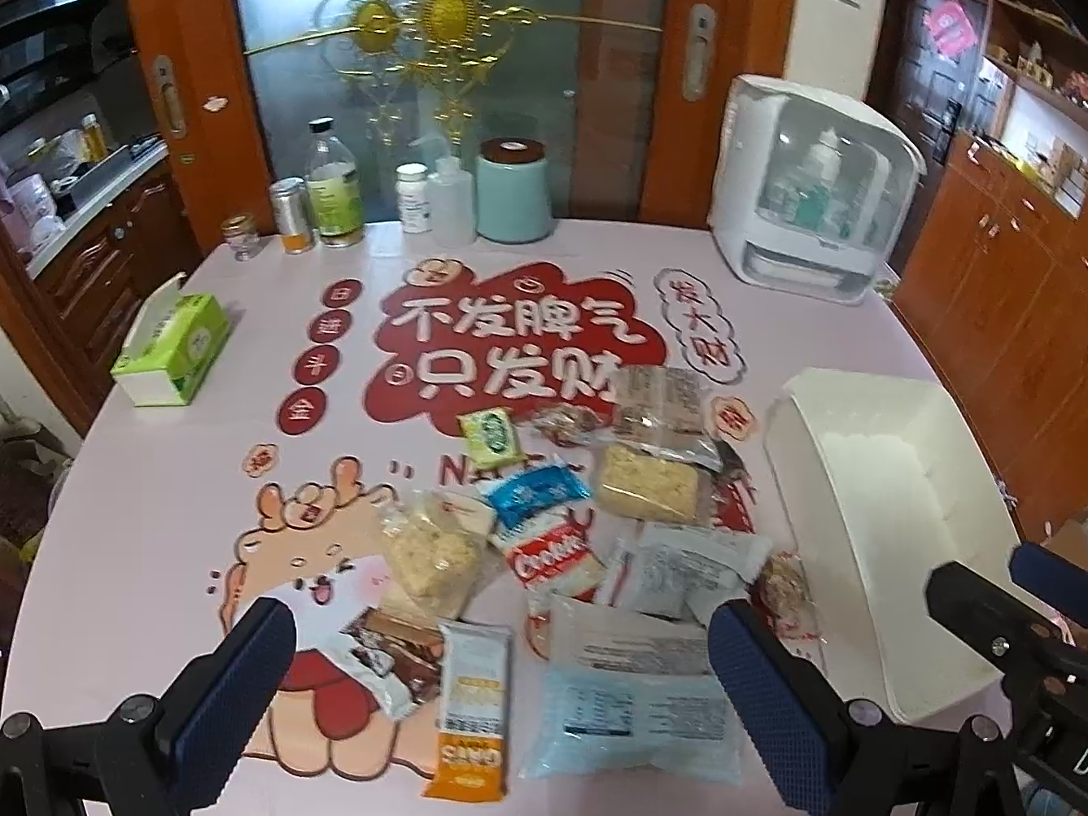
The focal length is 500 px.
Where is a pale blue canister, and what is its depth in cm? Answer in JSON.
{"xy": [514, 190], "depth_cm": 58.3}
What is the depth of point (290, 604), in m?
0.355
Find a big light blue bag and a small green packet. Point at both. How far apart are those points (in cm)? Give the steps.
Big light blue bag: pixel (635, 726), depth ~ 27.4 cm
Small green packet: pixel (492, 437), depth ~ 42.8 cm
Difference in the image plane ~ 20.7 cm
Depth difference = 42.8 - 27.4 = 15.4 cm
Straight-line distance = sqrt(difference in the image plane**2 + depth difference**2) = sqrt(20.7**2 + 15.4**2) = 25.8 cm
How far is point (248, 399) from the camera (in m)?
0.483
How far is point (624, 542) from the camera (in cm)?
38.0
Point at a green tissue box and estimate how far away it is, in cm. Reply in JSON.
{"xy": [172, 351], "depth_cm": 44.3}
